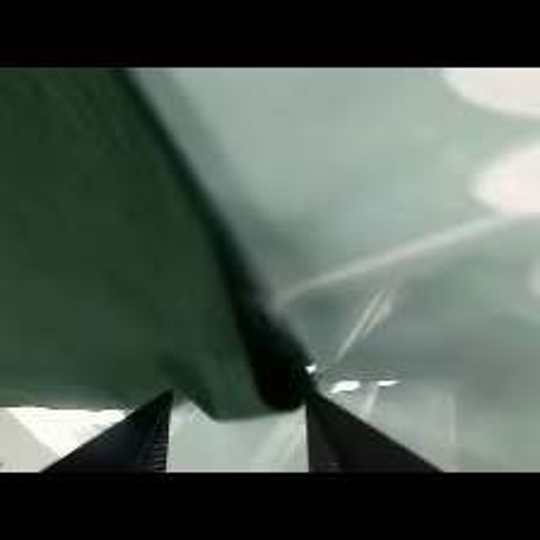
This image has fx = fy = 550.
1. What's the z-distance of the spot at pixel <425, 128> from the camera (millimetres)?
115mm
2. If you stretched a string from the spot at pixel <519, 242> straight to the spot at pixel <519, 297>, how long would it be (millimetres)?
15mm
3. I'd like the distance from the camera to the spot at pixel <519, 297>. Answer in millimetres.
127mm
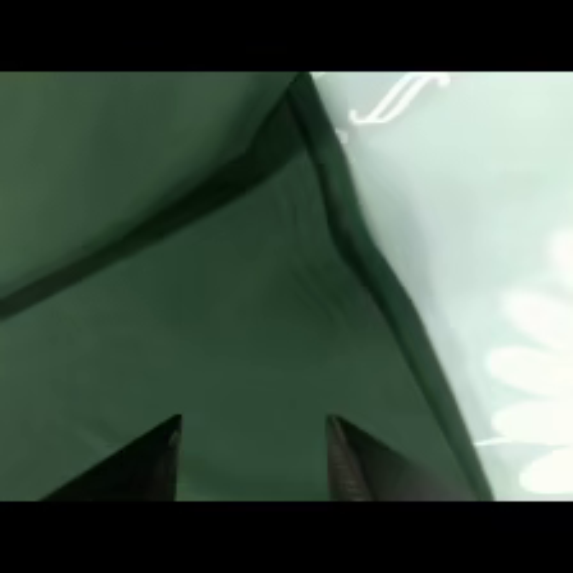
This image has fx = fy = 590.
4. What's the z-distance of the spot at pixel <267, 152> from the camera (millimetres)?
220mm
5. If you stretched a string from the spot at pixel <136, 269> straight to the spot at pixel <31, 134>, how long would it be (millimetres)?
74mm
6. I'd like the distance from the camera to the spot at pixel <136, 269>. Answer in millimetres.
277mm
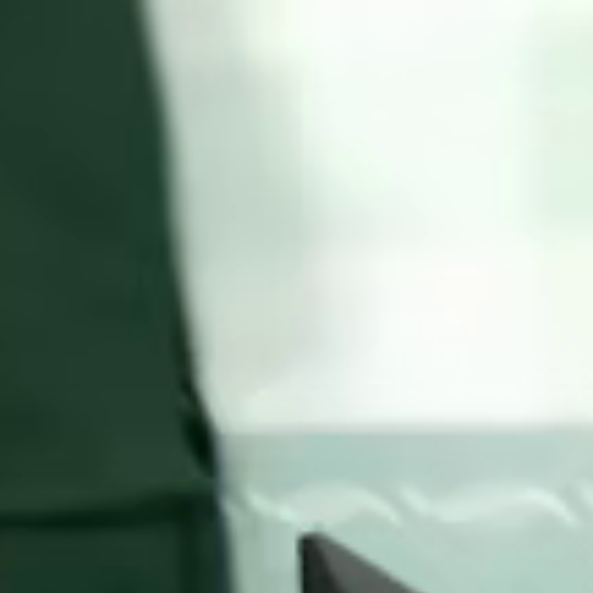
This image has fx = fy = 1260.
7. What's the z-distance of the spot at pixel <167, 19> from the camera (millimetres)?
248mm
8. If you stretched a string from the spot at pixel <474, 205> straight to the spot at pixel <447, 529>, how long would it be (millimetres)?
76mm
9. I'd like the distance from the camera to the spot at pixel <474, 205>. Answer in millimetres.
249mm
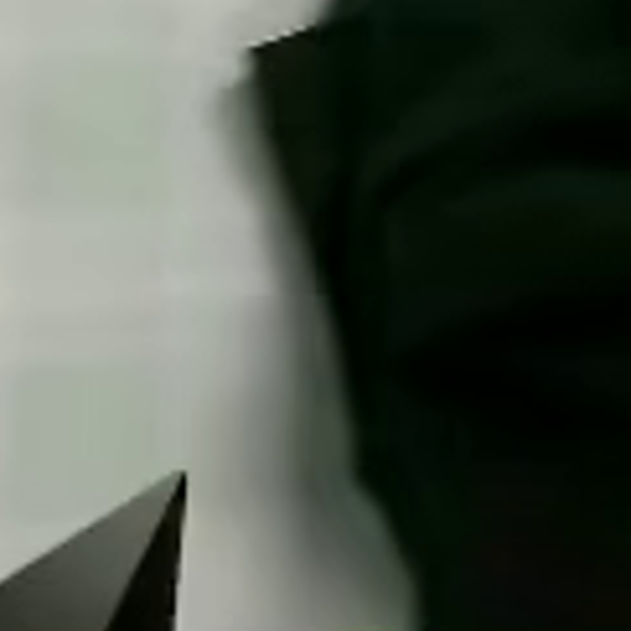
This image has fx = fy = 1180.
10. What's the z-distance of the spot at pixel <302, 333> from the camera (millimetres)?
345mm
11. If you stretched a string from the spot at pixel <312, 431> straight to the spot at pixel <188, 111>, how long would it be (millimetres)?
99mm
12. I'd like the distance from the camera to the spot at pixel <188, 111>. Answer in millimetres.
338mm
